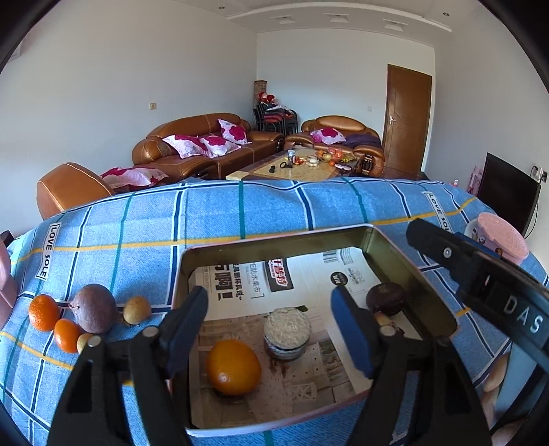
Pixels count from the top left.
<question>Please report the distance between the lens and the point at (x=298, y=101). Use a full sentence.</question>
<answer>From the lens, the point at (x=298, y=101) is about 3.468 metres away.</answer>
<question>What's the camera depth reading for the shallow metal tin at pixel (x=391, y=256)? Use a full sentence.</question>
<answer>The shallow metal tin at pixel (x=391, y=256) has a depth from the camera of 0.186 metres.</answer>
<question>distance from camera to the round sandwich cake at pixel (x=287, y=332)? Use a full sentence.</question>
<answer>Along the camera's viewing axis, the round sandwich cake at pixel (x=287, y=332) is 0.129 metres out.</answer>
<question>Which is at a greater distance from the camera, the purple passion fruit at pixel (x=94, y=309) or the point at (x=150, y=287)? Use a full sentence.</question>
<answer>Between the purple passion fruit at pixel (x=94, y=309) and the point at (x=150, y=287), the greater distance from the camera belongs to the point at (x=150, y=287).</answer>
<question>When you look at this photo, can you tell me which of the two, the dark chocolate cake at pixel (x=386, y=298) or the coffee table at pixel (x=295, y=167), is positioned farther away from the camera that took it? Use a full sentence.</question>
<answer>Comparing the coffee table at pixel (x=295, y=167) and the dark chocolate cake at pixel (x=386, y=298), the more distant object is the coffee table.</answer>
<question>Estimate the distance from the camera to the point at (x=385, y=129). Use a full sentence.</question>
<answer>Along the camera's viewing axis, the point at (x=385, y=129) is 3.136 metres out.</answer>
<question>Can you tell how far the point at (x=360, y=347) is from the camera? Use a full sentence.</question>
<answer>The point at (x=360, y=347) has a depth from the camera of 0.068 metres.</answer>
